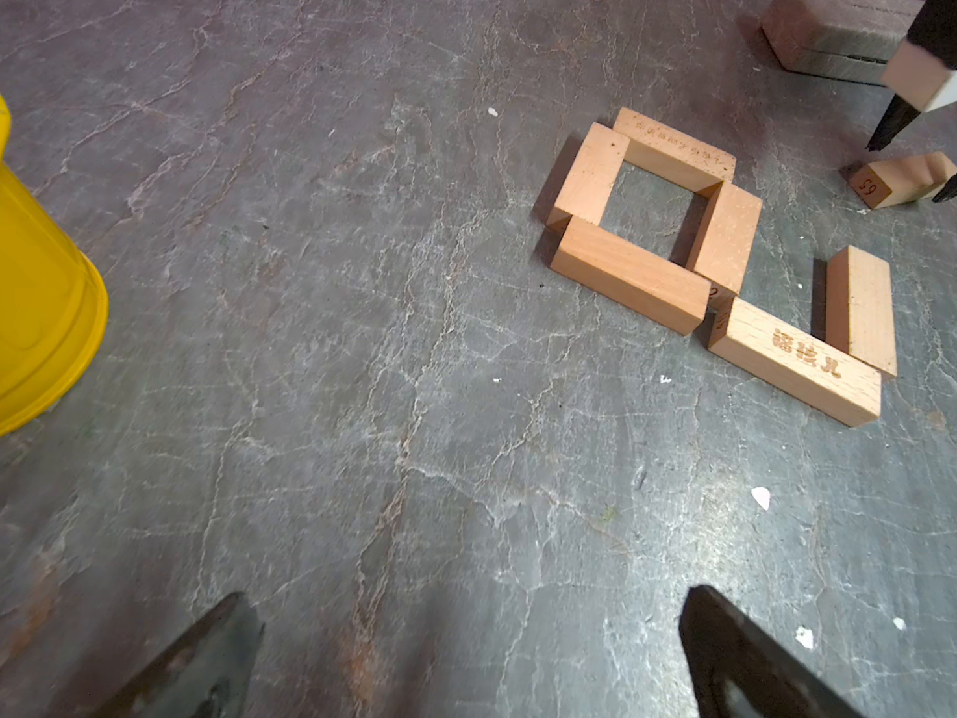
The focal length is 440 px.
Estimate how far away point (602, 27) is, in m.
0.337
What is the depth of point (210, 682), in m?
0.079
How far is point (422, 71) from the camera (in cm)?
27.9
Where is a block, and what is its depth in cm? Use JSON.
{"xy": [819, 375], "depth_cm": 20.6}
